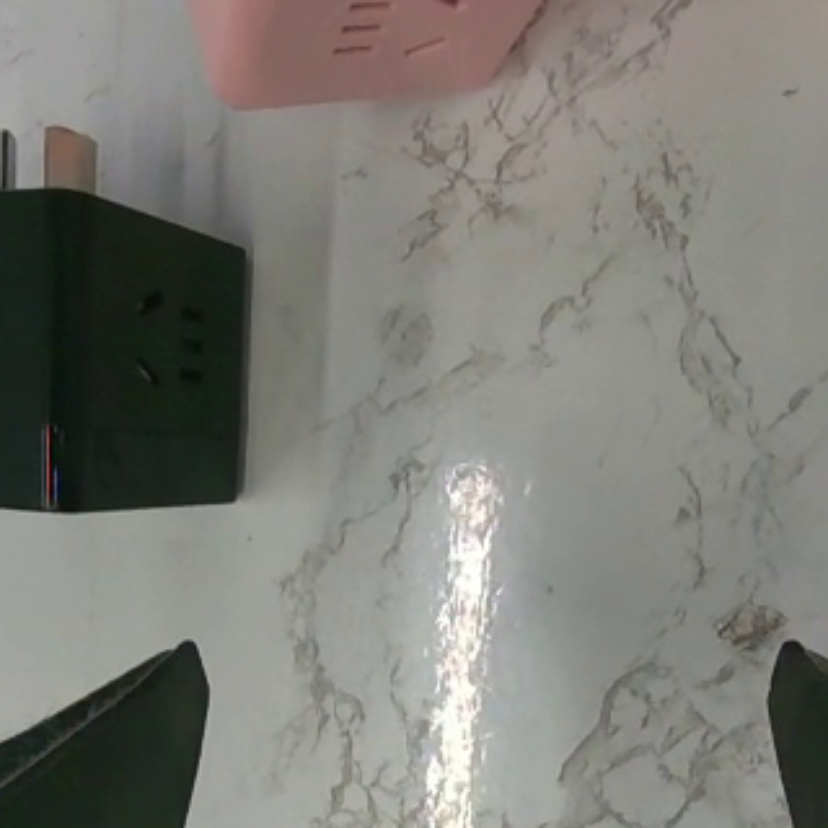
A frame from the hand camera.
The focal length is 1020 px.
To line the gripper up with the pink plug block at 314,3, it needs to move 2.7 centimeters to the left.
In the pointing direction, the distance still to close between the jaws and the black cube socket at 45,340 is 6.3 centimeters.
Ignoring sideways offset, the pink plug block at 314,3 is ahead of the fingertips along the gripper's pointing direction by 9.1 centimeters.
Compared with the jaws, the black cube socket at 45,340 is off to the left.
